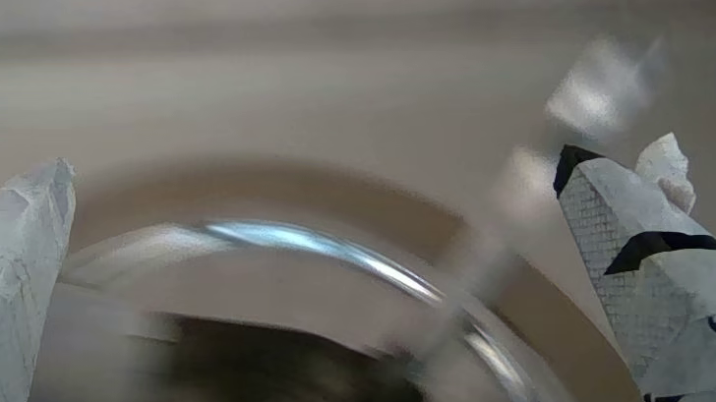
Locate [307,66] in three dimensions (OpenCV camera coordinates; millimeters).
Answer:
(-26, -66, 308)

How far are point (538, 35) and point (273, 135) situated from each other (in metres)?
0.163

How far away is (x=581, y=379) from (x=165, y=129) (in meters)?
0.199

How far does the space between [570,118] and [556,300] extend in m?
0.111

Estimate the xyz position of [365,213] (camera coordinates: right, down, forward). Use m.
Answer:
(0.002, 0.005, 0.274)

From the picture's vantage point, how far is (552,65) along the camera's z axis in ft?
1.178

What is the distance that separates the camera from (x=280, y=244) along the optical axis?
0.256 metres

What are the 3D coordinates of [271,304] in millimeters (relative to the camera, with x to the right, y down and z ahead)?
(-34, 40, 242)

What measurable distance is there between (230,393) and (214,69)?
0.150 m

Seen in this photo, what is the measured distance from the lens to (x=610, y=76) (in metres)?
0.369

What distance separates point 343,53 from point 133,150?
116mm

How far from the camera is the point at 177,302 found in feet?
0.768

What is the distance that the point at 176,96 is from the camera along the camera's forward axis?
0.285 meters

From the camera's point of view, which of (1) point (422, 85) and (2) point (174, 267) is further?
(1) point (422, 85)

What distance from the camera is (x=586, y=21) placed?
0.370 metres

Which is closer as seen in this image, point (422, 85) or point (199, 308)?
point (199, 308)

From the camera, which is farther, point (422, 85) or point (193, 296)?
point (422, 85)

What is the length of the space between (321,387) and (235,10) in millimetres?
180

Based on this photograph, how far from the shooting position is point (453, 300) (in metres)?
0.261

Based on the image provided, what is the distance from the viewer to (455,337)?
253 millimetres

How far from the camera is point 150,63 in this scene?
282 millimetres
